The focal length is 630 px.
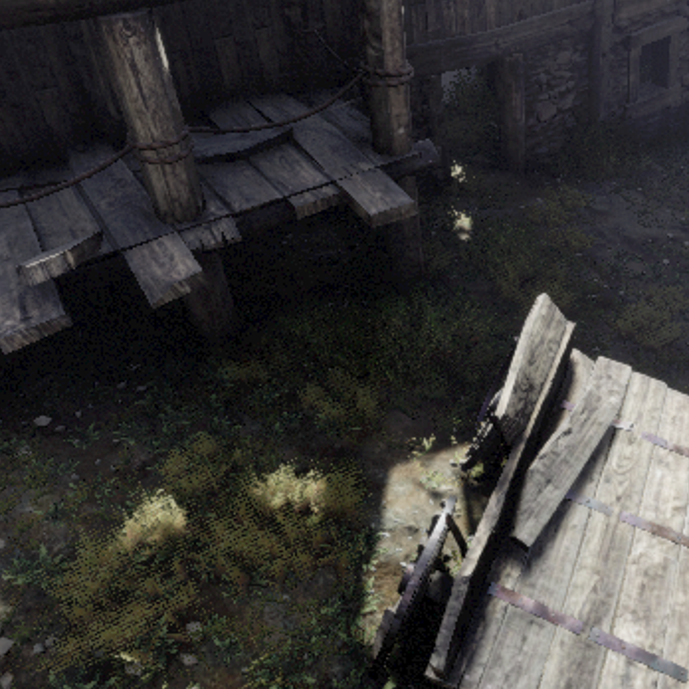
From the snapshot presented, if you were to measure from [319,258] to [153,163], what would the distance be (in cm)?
287

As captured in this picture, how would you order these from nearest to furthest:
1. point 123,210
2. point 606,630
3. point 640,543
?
point 606,630 < point 640,543 < point 123,210

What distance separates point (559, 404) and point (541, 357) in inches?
17.5

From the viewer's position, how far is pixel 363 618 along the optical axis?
14.1 feet

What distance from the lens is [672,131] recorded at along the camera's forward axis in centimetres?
1160

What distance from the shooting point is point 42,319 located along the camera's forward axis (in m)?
5.29

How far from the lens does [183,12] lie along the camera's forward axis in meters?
7.44

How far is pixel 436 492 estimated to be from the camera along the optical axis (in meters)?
5.09

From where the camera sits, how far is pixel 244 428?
19.3 feet

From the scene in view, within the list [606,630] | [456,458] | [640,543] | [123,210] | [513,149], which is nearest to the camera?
[606,630]

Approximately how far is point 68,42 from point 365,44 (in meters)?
3.08

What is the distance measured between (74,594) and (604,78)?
33.8ft

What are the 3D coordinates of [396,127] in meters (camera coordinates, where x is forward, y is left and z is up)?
(6.65, -0.59, 2.21)

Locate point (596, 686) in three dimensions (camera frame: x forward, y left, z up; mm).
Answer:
(3299, -1435, -1942)

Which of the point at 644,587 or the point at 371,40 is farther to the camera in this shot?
the point at 371,40

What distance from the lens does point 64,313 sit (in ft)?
17.4

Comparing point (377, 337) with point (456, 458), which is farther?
point (377, 337)

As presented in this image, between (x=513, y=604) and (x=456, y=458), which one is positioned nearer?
(x=513, y=604)

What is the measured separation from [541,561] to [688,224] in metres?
7.39

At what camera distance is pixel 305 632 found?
4.22m

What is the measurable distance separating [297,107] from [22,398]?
14.1 feet

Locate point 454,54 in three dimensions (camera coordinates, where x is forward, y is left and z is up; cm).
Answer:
(896, -160, 402)

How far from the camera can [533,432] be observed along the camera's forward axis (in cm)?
437
